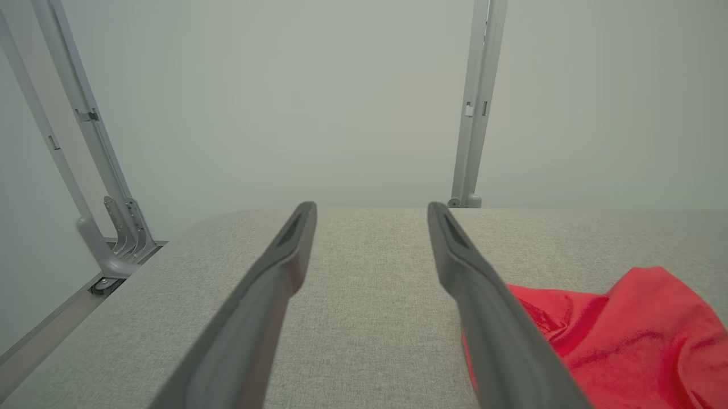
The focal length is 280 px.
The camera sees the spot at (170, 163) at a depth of 77.4 cm.
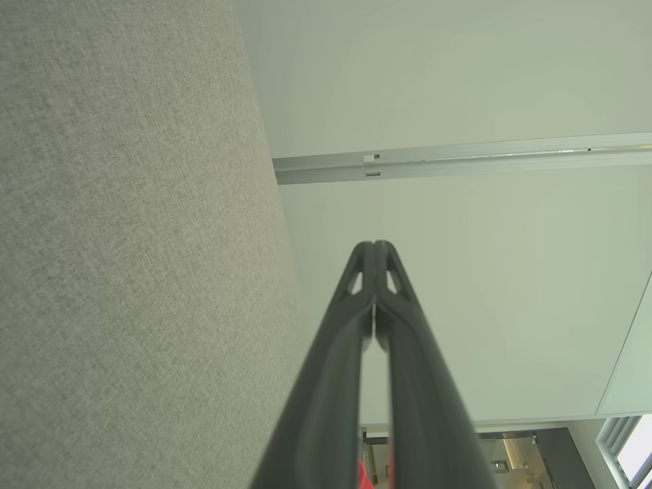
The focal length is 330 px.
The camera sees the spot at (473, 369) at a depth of 102.3 cm.
